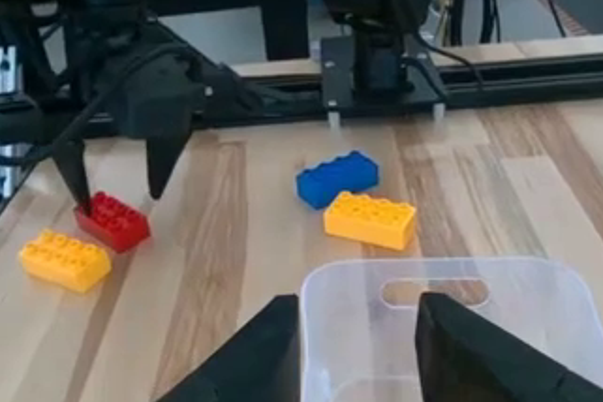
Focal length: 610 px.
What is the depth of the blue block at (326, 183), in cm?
52.8
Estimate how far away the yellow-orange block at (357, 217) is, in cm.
45.9
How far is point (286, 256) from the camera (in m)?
0.462
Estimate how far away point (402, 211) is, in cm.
46.0
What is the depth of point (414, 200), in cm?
50.8
